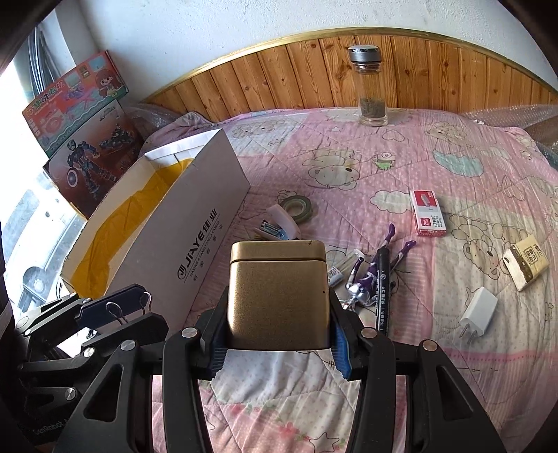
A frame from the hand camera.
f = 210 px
How do the white cardboard container at <163, 255> and the gold tin at <278, 285> compare, which is closer to the camera?
the gold tin
To pick up the gold tin at <278, 285>, how wide is it across in cm?
roughly 4.5 cm
